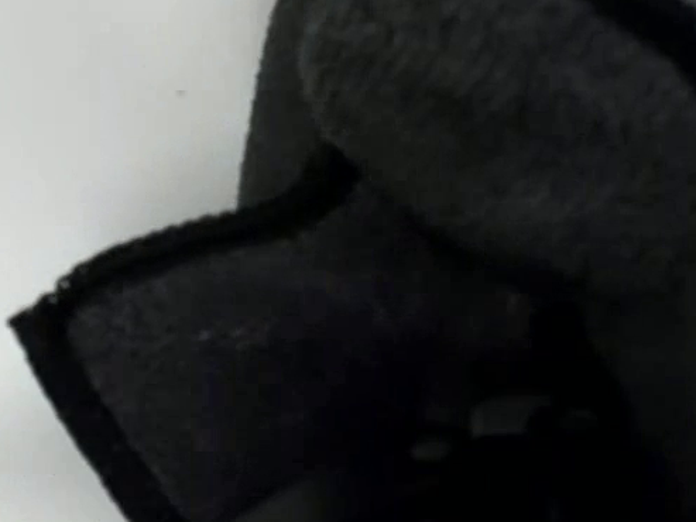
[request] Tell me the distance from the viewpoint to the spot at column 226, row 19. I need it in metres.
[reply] 0.198 metres.
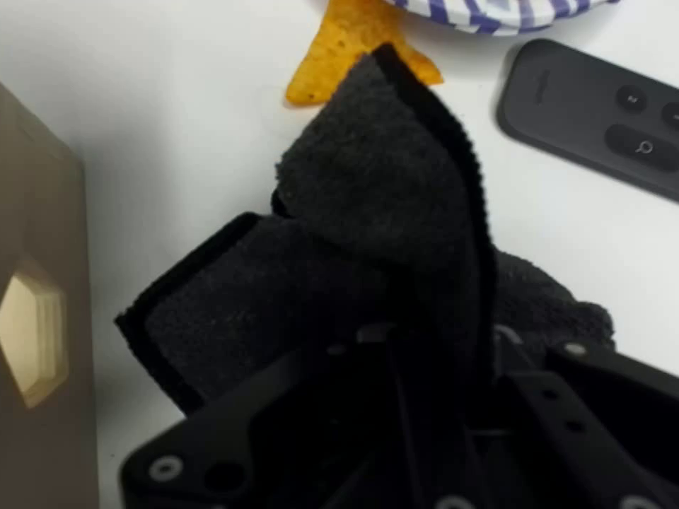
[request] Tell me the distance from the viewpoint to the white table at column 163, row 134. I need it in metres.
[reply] 0.202 metres.
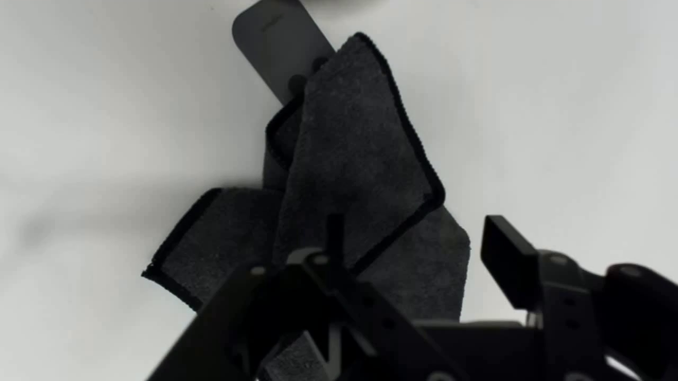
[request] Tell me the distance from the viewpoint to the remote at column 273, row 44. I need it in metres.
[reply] 0.225 metres.
